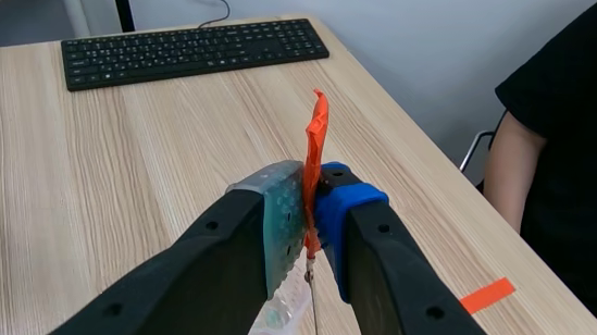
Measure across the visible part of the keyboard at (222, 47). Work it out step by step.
Actual size ≈ 42.1 cm
Opposite edges: (64, 67), (319, 36)
Apparent size = √((319 − 64)² + (67 − 36)²) = 257 px
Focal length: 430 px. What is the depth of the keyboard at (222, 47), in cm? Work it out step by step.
Distance = focal length × actual size ÷ apparent size = 430 × 42.1 ÷ 257 = 70.4 cm
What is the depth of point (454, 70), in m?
0.91
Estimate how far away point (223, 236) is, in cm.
8.5
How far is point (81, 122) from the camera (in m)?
0.58
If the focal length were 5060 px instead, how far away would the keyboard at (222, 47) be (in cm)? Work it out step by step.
Distance = focal length × actual size ÷ apparent size = 5060 × 42.1 ÷ 257 = 828.9 cm
